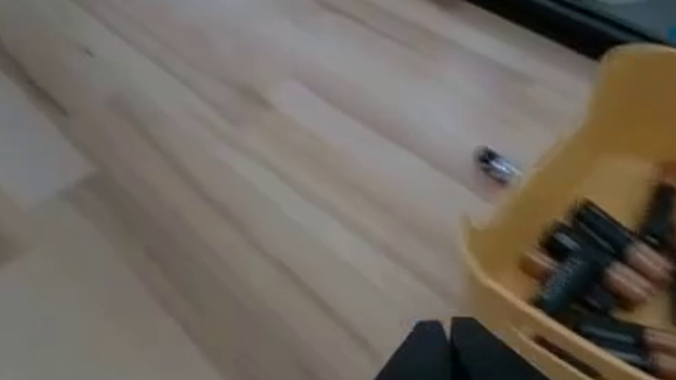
- Which of point [112, 0] and the small plastic bin at [663, 254] is the camera farther from?
- point [112, 0]
- How far off is point [2, 377] from whoever took this picture?
- about 245 mm
- I want to know how far point [114, 30] is from the camera.
- about 414 mm
